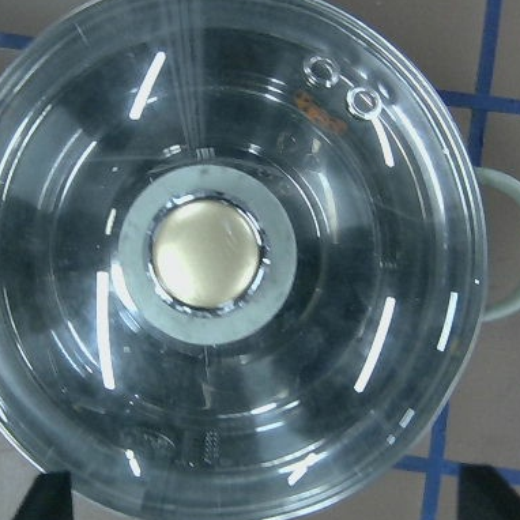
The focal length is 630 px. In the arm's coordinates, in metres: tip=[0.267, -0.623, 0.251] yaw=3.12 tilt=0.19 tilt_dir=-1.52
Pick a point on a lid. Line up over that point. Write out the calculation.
Lid: pixel (213, 256)
Going straight down, the gripper lands at: (240, 370)
Gap right in the image ≈ -0.011 m
Gap up in the image ≈ 0.062 m
Image right, in the arm's axes = (cos(yaw), sin(yaw)) = (cos(3.12), sin(3.12)) = (-1.000, 0.022)
Image up, in the arm's axes = (-sin(yaw), cos(yaw)) = (-0.022, -1.000)
Move = gap right · image right + gap up · image up = -0.011 · (-1.000, 0.022) + 0.062 · (-0.022, -1.000) = (0.010, -0.062) m
Target = tip + move = (0.267, -0.623) + (0.010, -0.062) = (0.277, -0.685) m
Length of the move = √(0.010² + (-0.062)²) = 0.063 m
Lined up before moving (within 0.02 m)? 0.063 ≥ 0.02, so no
